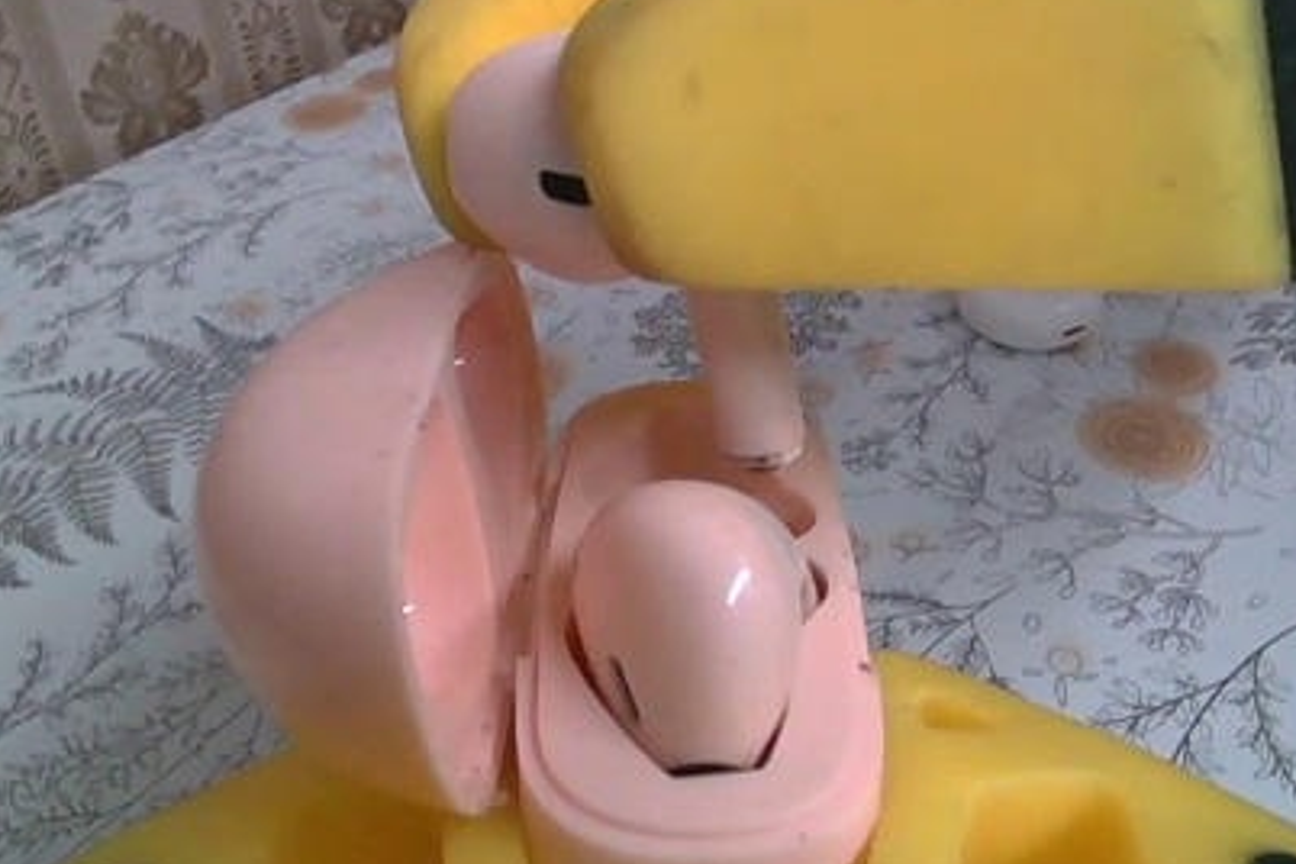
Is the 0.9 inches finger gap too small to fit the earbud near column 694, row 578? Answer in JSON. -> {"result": false}
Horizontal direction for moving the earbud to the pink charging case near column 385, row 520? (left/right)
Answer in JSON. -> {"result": "left"}
